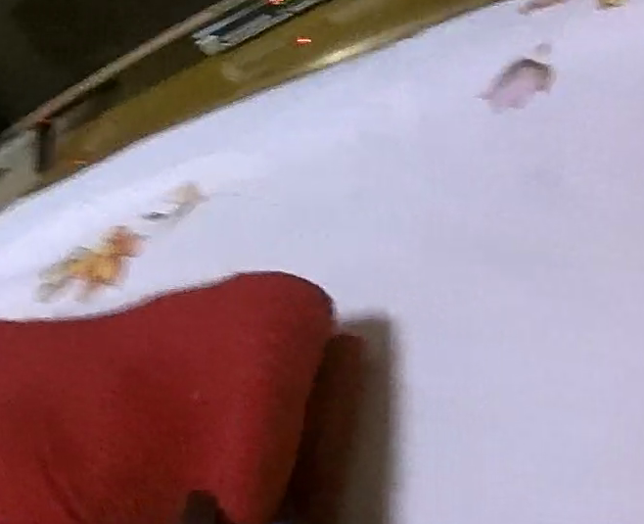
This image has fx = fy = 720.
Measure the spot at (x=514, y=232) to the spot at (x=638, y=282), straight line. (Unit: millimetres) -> 58 millimetres
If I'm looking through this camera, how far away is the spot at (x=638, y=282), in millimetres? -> 214 millimetres
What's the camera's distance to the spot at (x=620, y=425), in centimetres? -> 18.0 centimetres
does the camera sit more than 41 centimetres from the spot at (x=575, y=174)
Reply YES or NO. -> NO
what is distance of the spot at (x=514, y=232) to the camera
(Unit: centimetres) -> 26.2 centimetres
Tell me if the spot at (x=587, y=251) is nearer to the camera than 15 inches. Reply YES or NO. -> YES
